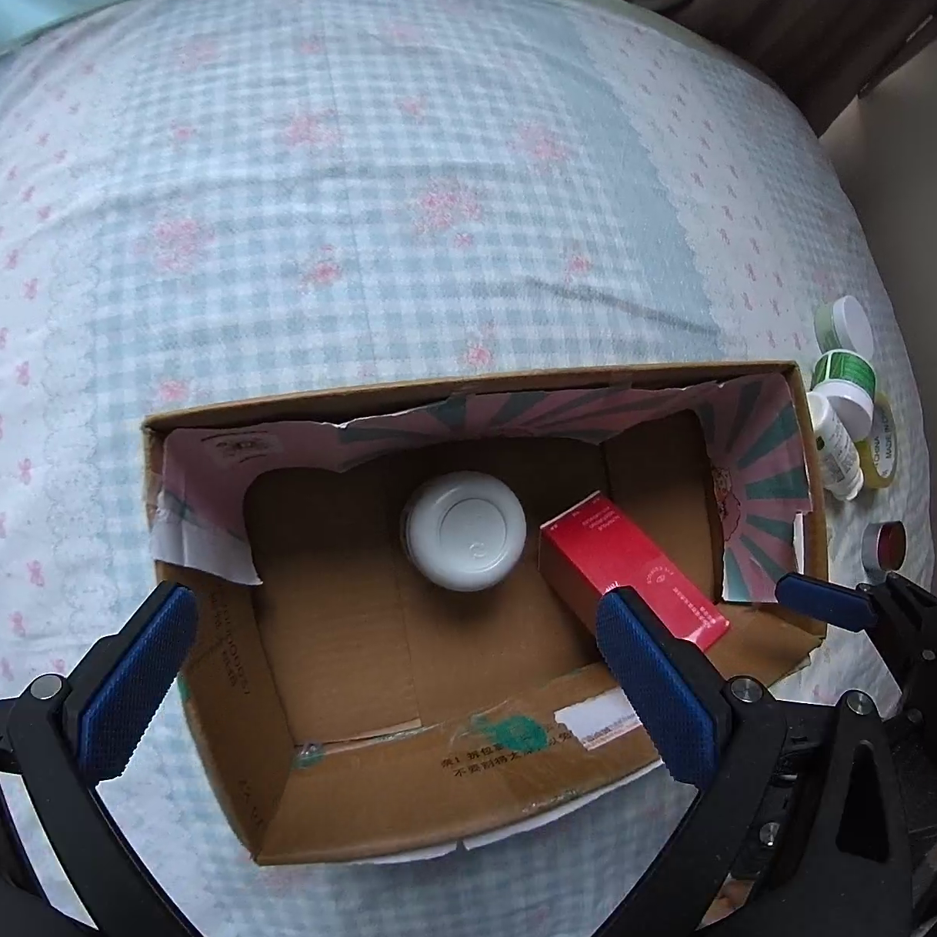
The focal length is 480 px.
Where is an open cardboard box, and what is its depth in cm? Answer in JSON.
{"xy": [213, 660], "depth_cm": 15.3}
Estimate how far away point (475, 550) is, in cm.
20.4
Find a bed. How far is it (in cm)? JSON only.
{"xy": [245, 213], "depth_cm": 25.1}
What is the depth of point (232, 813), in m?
0.125
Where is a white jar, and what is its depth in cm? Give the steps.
Pixel: (466, 530)
Endpoints: (403, 546), (525, 518)
Apparent span = √((525 - 403)² + (546 - 518)²) = 125 px
True span ≈ 5.6 cm
Distance = focal length × true span / apparent span = 480 × 5.6 / 125 = 21.5 cm
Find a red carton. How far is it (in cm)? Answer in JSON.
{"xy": [630, 570], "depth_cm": 20.0}
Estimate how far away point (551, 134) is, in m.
0.290
